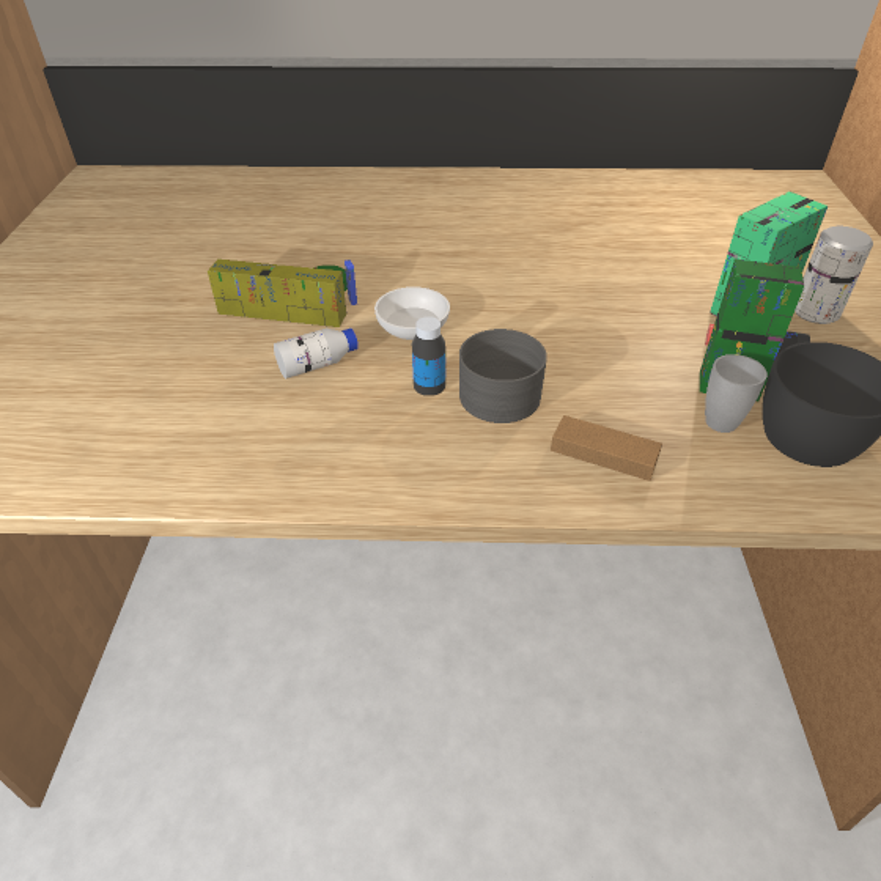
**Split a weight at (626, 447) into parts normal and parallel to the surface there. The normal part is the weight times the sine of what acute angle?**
90 degrees.

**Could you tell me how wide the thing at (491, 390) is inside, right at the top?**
4.0 inches.

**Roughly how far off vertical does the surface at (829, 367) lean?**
4 degrees.

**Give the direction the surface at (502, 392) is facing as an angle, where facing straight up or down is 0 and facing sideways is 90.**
89 degrees.

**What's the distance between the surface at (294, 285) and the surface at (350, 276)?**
3.4 inches.

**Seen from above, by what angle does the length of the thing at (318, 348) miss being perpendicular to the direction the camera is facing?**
28 degrees.

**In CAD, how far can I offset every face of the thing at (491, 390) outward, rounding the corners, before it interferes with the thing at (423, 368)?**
0.7 inches.

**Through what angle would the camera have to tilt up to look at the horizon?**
44 degrees.

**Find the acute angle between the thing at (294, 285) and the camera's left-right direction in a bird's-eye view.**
11 degrees.

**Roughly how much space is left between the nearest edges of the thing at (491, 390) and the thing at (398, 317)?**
3.5 inches.

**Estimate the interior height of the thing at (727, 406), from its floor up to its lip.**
3.0 inches.

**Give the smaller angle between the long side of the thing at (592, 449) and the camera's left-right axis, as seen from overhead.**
25 degrees.

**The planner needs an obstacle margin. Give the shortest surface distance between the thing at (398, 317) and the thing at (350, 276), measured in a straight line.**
2.0 inches.

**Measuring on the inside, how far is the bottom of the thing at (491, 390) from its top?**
2.5 inches.

